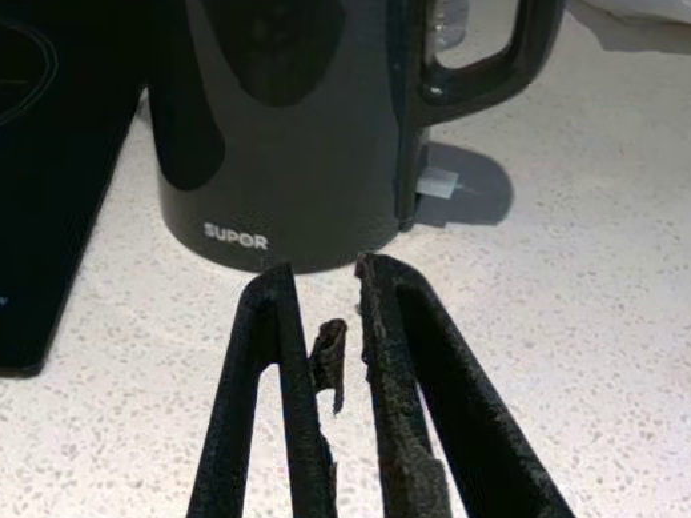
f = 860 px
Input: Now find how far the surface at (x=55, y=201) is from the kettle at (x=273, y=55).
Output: roughly 17 cm
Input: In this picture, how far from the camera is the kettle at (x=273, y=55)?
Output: roughly 36 cm
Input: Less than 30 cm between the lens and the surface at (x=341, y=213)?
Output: no
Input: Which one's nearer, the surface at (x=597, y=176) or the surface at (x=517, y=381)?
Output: the surface at (x=517, y=381)
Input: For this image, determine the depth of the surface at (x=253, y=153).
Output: roughly 39 cm
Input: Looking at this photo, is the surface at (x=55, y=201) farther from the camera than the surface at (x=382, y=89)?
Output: yes
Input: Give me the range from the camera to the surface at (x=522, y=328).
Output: roughly 41 cm
